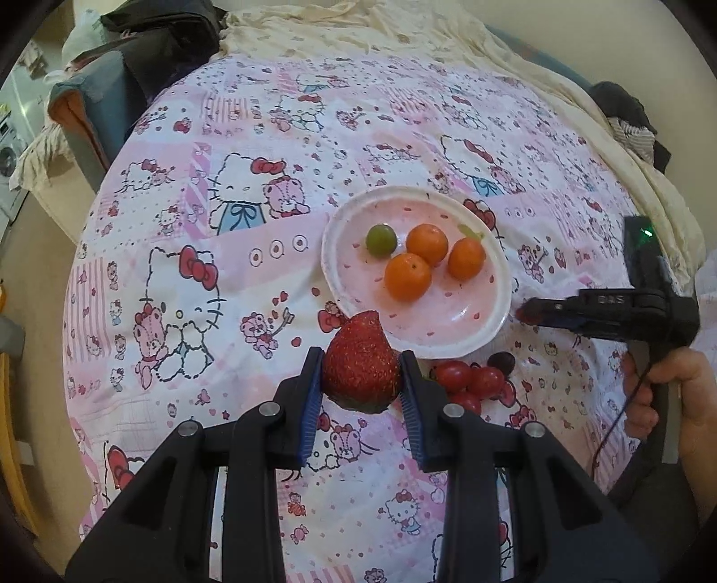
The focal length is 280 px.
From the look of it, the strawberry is 9.8 centimetres from the camera.
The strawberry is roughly 3.0 centimetres across.
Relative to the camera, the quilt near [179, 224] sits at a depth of 23.1 centimetres.
